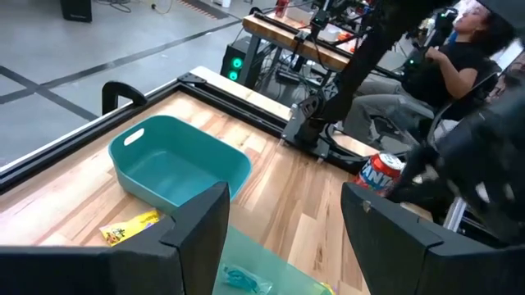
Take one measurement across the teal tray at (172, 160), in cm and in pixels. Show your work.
Actual size ~ 15.7 cm
Edges: (154, 206), (196, 127)
Size in pixels = sqrt((196 - 154)**2 + (206 - 127)**2) = 89 px
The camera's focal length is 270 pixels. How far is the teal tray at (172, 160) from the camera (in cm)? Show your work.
Depth = focal length * actual size / size in pixels = 270 * 15.7 / 89 = 47.6 cm
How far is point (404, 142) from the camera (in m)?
1.991
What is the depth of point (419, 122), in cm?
185.5
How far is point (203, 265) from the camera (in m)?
0.074
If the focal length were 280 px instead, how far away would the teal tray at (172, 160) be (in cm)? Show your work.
Depth = focal length * actual size / size in pixels = 280 * 15.7 / 89 = 49.4 cm
